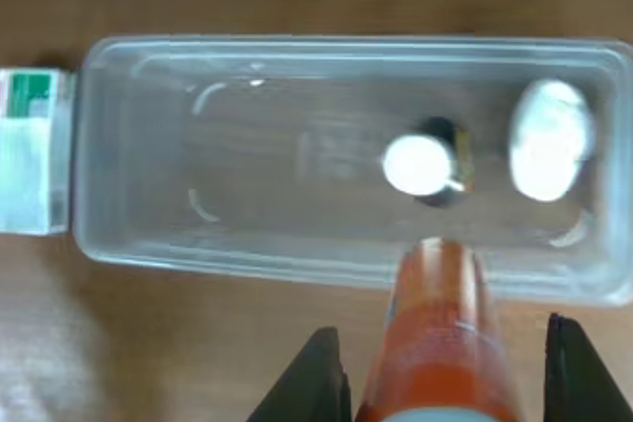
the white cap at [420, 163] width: 35 millimeters
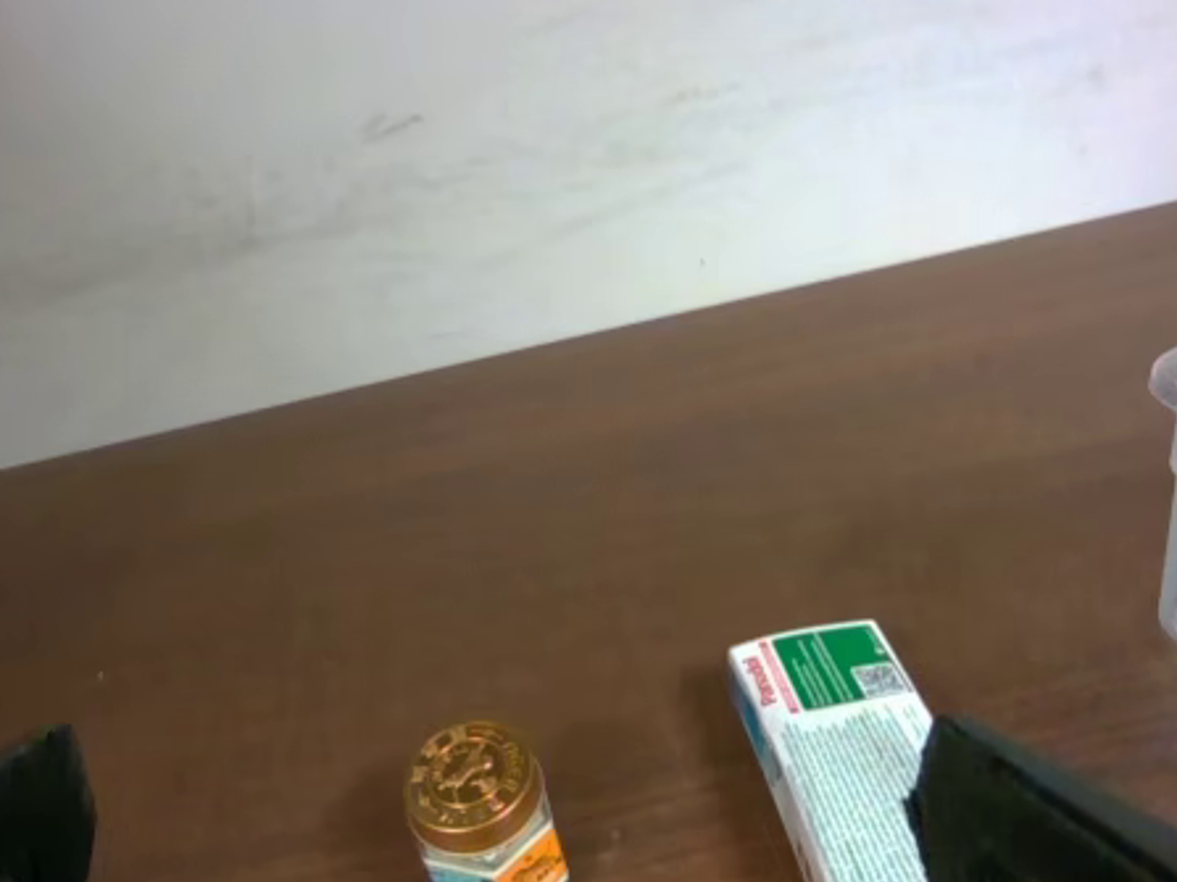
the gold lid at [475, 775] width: 39 millimeters
